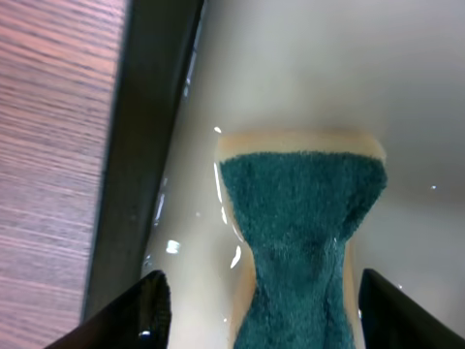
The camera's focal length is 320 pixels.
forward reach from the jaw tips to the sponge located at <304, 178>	0.013 metres.
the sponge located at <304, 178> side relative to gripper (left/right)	Right.
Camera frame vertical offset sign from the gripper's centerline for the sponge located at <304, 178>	Up.
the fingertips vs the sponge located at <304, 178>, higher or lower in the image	Lower.
